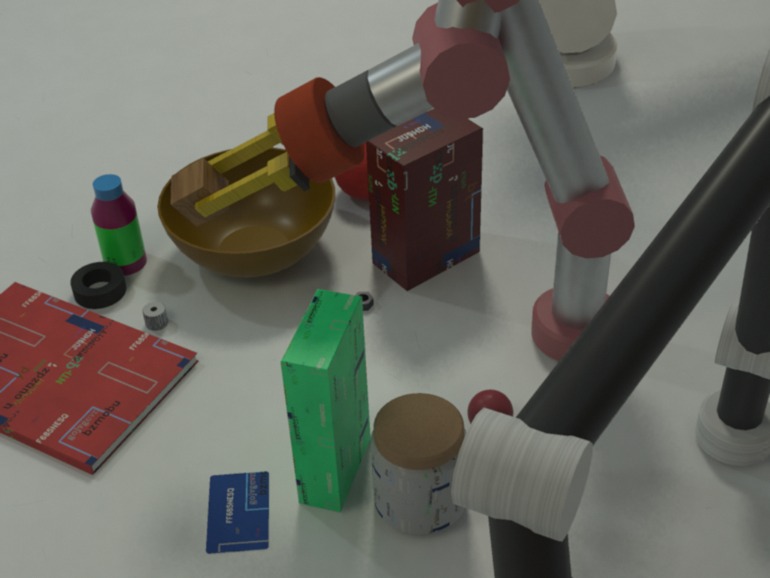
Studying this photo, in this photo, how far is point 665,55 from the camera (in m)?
1.586

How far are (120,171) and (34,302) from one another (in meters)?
0.257

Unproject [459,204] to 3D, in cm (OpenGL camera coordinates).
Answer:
(7.8, 8.9, -121.2)

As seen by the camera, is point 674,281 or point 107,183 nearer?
point 674,281

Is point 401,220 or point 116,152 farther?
point 116,152

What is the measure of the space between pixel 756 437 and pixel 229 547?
47.1cm

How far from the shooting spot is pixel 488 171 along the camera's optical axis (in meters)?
1.394

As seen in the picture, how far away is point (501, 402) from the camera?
41.52 inches

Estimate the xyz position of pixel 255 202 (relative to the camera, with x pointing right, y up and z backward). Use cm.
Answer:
(-15.0, 9.9, -133.3)

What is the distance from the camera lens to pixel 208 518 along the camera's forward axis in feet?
3.333

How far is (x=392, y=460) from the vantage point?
0.942 meters

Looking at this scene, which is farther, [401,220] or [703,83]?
[703,83]

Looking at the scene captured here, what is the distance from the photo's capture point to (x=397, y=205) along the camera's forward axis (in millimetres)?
1170

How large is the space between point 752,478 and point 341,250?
0.505 meters

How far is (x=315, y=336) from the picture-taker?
0.927 m

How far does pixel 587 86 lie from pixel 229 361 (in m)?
0.659

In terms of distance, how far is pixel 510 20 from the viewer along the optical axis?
90.4 cm

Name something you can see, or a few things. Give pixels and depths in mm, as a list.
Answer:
- box (327, 399): 921 mm
- jar (416, 462): 932 mm
